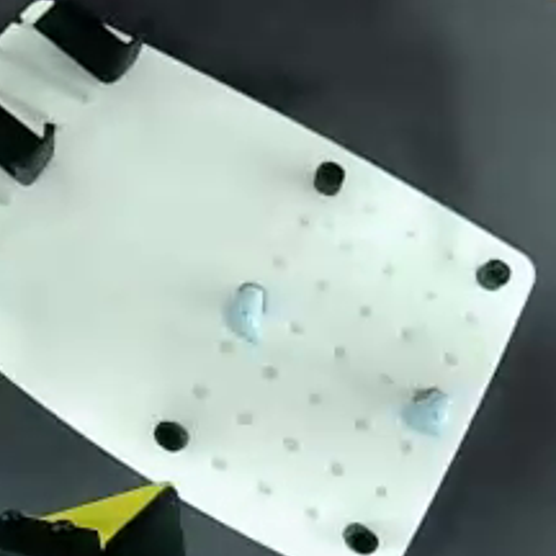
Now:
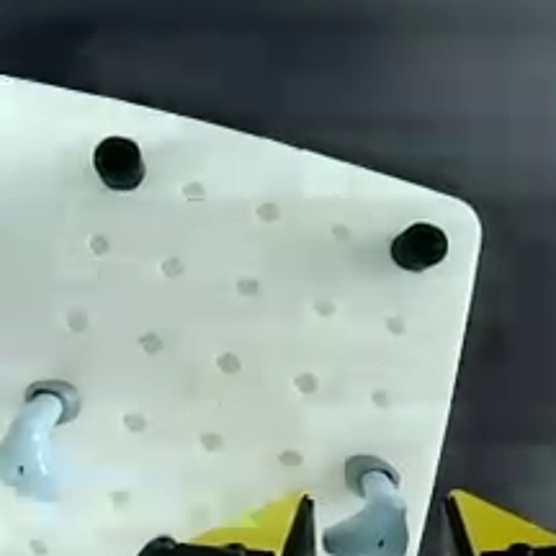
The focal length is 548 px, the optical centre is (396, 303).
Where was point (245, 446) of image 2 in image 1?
[360, 362]
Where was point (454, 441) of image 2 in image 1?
[490, 406]
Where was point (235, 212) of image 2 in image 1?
[391, 226]
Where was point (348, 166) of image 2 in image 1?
[462, 218]
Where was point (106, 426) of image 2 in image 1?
[278, 325]
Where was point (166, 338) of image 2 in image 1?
[331, 285]
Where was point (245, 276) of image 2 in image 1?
[387, 264]
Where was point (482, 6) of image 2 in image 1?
out of view
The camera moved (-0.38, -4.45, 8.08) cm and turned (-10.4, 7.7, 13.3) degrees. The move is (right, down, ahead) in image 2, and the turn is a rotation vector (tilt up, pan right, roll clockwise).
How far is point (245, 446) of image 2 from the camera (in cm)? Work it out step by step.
Same point in image 1: (360, 362)
Lens distortion: too large to triangulate
Depth by eye ≈ 12.8 cm
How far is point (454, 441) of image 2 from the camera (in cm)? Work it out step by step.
Same point in image 1: (490, 406)
Lens distortion: small
Corrected for the turn = (490, 406) rotated by (10.4, -7.7, -13.3) degrees = (424, 290)
Shift in y = 290 − 441 = -151 px
Pixels from centre = 290 − 303 = -13 px
Depth = (focal length × move down − pixels from centre × move ahead) / shift = (548 × (-4.45) − (-13) × 8.08) / (-151) = (-2438.6 − (-105.04)) / (-151) = -2333.56 / (-151) = 15.5 cm
